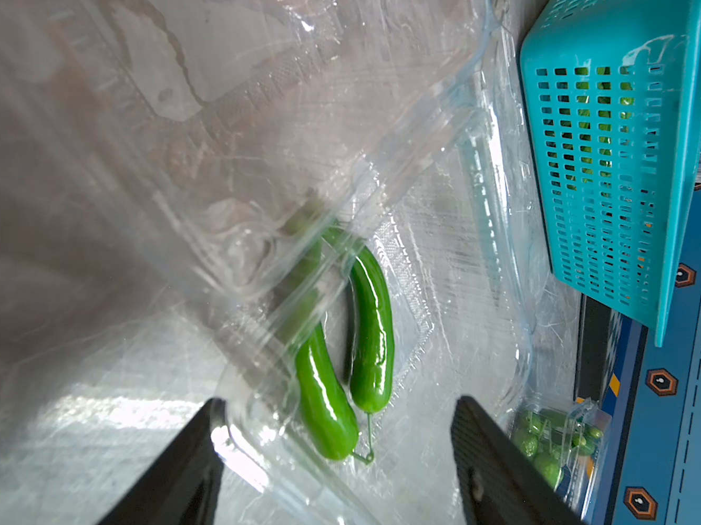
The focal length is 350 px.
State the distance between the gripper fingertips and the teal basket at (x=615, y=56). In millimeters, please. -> It measures 264 mm.
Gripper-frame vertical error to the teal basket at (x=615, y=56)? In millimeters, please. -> It's 72 mm up.
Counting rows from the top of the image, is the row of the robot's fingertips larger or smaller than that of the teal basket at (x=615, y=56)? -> The row number is larger for the robot's fingertips.
